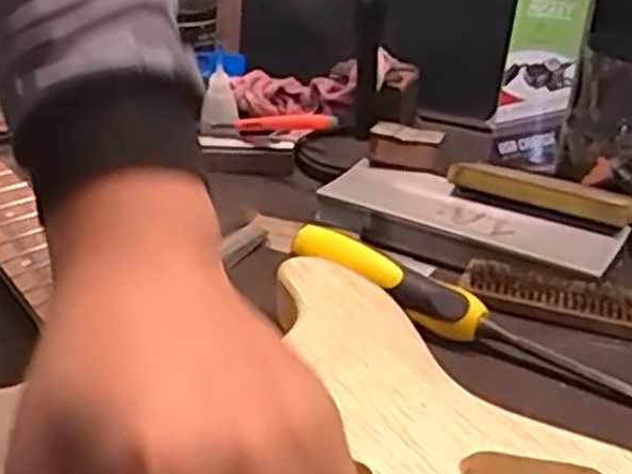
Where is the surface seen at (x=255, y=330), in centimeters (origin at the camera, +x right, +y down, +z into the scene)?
(-2.0, 3.2, 28.4)

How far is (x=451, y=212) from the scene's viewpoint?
57.7cm

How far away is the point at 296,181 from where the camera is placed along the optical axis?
68.3cm

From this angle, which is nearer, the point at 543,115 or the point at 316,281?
the point at 316,281

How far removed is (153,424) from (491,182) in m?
0.40

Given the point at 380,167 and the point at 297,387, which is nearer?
the point at 297,387

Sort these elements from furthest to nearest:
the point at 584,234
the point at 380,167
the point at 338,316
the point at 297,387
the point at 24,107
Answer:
1. the point at 380,167
2. the point at 584,234
3. the point at 338,316
4. the point at 24,107
5. the point at 297,387

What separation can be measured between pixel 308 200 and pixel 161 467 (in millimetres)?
456

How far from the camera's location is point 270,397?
263 millimetres

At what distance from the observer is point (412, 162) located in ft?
2.04

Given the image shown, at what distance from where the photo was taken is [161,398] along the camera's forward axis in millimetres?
242

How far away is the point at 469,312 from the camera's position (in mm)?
484

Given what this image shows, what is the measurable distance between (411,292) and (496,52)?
0.37 metres

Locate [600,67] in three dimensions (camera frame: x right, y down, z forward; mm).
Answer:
(207, -125, 621)

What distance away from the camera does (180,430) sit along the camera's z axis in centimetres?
23.2

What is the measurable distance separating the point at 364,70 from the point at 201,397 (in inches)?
18.61

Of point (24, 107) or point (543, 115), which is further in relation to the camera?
point (543, 115)

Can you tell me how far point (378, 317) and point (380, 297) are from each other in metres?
0.02

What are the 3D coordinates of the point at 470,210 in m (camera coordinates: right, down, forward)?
(0.105, -0.018, 0.578)

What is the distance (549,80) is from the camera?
0.65 m

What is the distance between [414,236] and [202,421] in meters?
0.35

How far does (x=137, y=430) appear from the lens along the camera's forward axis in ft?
0.75

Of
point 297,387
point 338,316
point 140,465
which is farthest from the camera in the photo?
point 338,316
